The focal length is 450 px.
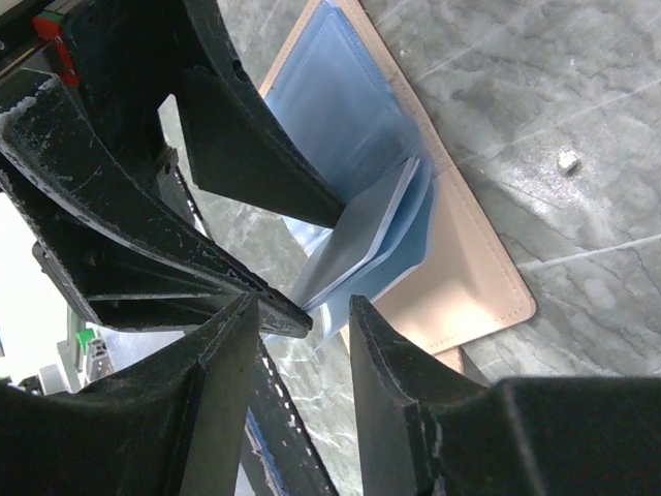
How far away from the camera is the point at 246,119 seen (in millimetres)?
173

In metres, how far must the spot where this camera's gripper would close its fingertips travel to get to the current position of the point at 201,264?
0.035

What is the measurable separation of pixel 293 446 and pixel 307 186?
197mm

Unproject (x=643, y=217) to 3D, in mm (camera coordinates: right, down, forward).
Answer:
(85, -8, 123)

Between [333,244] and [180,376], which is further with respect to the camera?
[333,244]

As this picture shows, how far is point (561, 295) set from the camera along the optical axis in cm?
14.5

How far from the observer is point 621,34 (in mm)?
119

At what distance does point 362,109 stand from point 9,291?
287.5cm

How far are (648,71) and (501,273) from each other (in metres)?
0.073

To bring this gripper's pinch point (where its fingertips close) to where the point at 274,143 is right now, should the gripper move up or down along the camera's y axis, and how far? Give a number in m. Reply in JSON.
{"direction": "up", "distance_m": 0.060}

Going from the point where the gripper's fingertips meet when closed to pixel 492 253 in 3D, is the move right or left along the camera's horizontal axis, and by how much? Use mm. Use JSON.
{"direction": "right", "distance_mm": 67}

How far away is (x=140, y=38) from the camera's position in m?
0.148

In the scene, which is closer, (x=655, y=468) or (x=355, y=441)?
(x=655, y=468)

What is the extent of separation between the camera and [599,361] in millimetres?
140

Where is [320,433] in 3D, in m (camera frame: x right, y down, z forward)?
(-0.006, 0.113, 0.274)

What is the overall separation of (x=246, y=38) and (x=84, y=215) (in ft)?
0.570

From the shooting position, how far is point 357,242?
0.155m

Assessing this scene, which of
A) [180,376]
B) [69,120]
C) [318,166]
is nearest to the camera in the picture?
[180,376]

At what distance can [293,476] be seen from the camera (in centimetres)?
31.1

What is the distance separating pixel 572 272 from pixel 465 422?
0.120 meters

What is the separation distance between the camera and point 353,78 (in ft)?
0.634

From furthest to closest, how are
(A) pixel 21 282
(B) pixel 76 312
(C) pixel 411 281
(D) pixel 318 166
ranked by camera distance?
(A) pixel 21 282 → (D) pixel 318 166 → (C) pixel 411 281 → (B) pixel 76 312

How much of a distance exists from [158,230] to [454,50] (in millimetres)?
116

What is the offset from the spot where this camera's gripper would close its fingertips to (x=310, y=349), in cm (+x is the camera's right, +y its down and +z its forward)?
(-0.2, 4.2, 11.5)

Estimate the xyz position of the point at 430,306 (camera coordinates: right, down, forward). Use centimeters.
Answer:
(4.1, 2.4, 18.7)

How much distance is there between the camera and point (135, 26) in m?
0.144

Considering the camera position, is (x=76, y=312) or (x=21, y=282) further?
(x=21, y=282)
